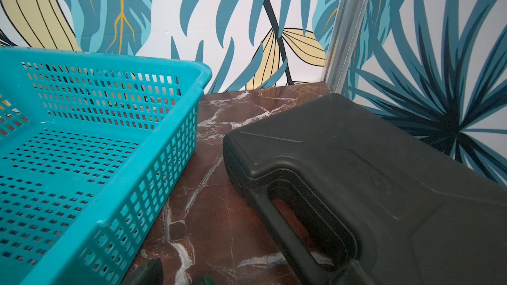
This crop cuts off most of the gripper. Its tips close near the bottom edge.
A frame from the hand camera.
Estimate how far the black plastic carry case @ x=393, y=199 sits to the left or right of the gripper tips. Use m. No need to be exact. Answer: 0.12 meters right
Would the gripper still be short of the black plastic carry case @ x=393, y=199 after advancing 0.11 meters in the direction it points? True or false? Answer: False
